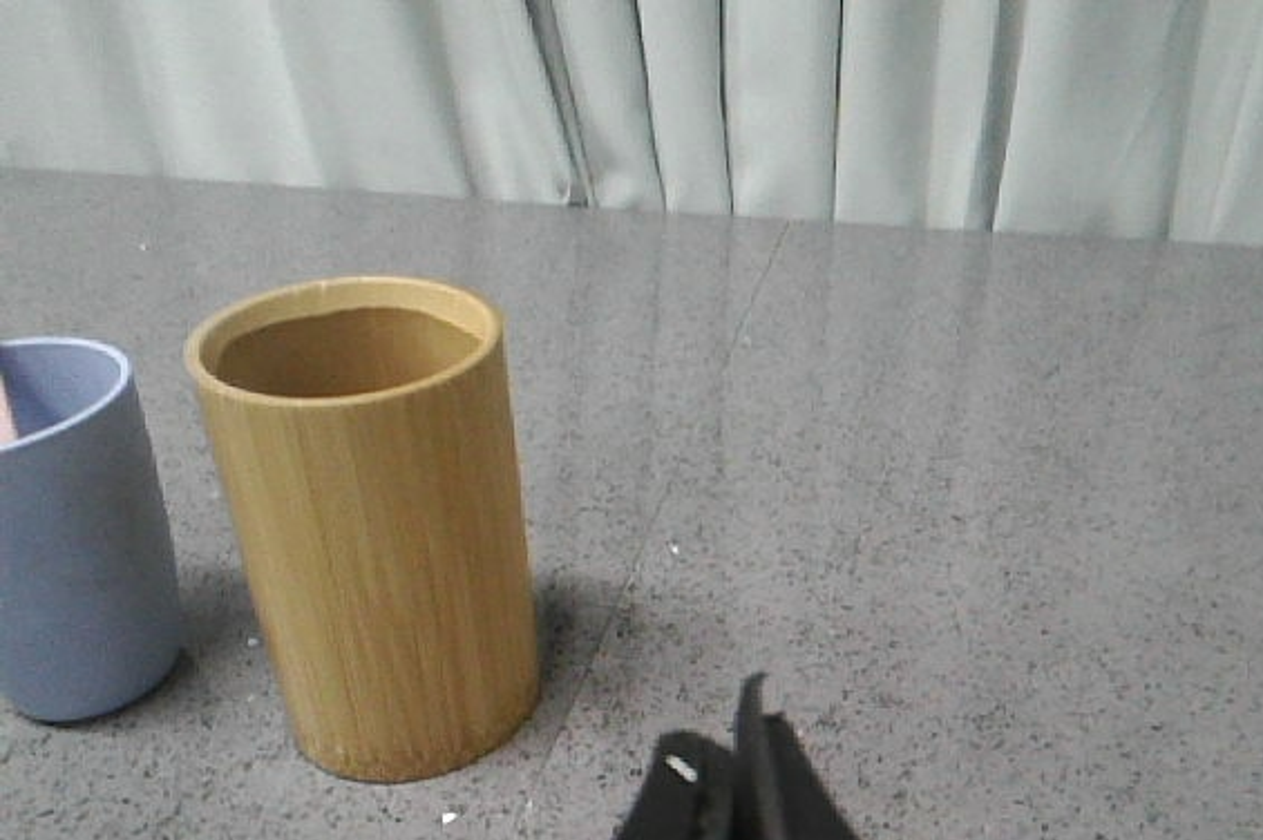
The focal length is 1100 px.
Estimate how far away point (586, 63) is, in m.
0.736
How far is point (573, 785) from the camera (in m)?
0.334
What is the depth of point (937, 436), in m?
0.513
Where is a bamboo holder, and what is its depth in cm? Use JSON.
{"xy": [354, 401], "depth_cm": 27.1}
